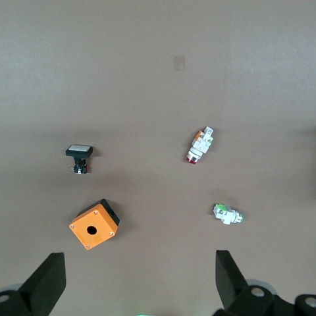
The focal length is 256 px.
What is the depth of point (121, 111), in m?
0.545
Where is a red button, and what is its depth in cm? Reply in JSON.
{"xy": [200, 145], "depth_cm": 52.7}
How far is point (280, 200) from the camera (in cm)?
58.3
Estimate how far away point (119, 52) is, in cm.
51.5
